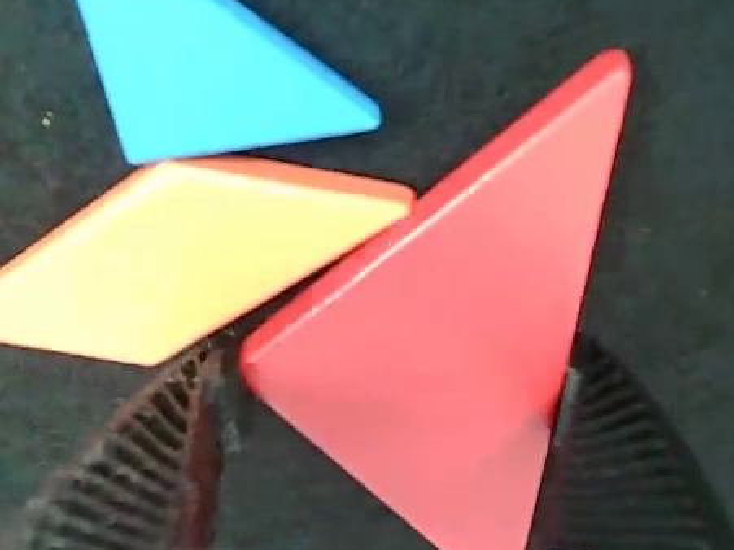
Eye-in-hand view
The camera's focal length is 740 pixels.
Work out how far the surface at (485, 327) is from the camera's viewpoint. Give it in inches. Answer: 4.6 inches
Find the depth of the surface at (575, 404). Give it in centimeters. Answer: 10.8 centimeters
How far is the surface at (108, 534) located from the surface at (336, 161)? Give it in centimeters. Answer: 5.7 centimeters
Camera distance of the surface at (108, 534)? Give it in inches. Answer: 3.3 inches
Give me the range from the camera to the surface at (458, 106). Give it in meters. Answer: 0.103 meters
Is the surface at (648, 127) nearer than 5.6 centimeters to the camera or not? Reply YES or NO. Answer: NO
